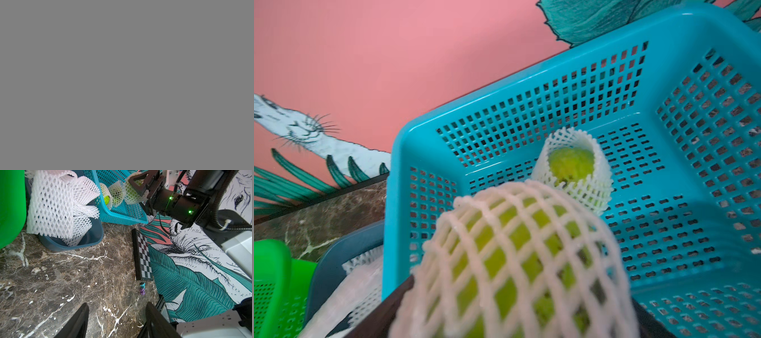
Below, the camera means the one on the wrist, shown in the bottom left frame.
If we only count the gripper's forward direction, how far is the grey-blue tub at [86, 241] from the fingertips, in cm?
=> 23.3 centimeters
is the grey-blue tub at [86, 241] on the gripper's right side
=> no
